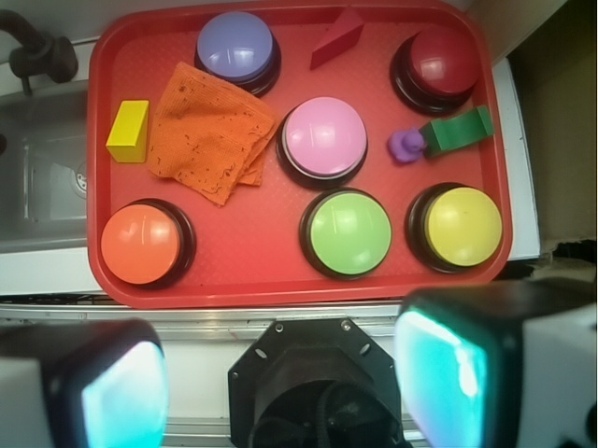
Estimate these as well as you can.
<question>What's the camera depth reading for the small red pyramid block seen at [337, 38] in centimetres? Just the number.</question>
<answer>28.7</answer>
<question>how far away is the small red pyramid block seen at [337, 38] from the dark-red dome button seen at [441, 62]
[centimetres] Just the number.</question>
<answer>10.0</answer>
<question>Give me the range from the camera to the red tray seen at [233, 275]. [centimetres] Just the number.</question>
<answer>29.8</answer>
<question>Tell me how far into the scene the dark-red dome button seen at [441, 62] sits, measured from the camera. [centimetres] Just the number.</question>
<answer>27.7</answer>
